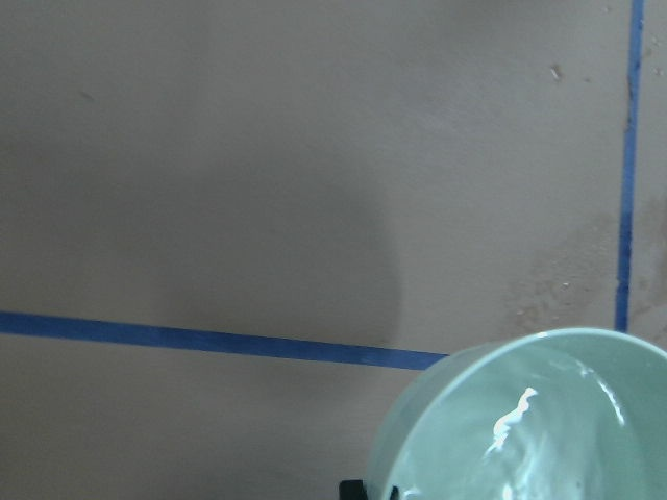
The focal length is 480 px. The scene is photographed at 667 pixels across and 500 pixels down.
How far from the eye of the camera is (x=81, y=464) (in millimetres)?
223

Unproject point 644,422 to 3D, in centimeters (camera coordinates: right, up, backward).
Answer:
(12.1, -6.6, -18.9)

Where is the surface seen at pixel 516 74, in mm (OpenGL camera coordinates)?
(109, 107, -290)

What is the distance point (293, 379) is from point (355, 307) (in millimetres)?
49

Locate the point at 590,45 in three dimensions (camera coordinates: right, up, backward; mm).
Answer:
(162, 131, -305)

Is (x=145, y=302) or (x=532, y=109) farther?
(x=532, y=109)

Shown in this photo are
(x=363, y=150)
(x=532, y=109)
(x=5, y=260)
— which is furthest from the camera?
(x=532, y=109)

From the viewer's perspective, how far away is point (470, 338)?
27.6cm

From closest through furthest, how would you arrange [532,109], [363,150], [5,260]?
[5,260], [363,150], [532,109]

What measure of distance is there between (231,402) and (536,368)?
143 millimetres

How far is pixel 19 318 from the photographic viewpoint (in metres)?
0.219

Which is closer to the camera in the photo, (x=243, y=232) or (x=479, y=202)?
(x=243, y=232)

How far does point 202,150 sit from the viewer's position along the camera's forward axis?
24.2 cm

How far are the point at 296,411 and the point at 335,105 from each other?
0.163 m

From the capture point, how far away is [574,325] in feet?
0.966

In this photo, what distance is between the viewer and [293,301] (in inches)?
9.88

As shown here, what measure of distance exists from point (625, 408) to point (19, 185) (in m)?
0.278

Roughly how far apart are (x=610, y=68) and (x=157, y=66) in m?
0.274

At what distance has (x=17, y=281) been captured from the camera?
0.718 ft

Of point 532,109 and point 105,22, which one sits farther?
point 532,109

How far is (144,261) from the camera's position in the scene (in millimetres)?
233

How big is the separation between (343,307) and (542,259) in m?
0.127

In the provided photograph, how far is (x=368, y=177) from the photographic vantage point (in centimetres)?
26.4
